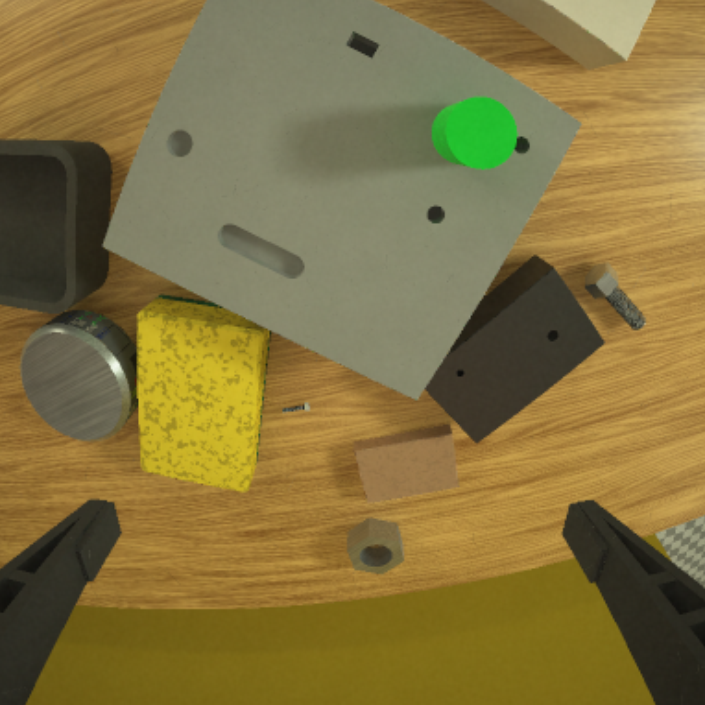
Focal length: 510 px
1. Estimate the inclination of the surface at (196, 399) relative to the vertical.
90°
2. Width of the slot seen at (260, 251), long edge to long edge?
0.4 inches
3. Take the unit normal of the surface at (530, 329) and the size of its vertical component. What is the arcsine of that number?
90°
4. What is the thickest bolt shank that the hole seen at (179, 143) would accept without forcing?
0.5 inches
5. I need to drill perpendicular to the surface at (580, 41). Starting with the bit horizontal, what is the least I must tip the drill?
0°
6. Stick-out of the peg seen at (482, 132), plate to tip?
1.4 inches
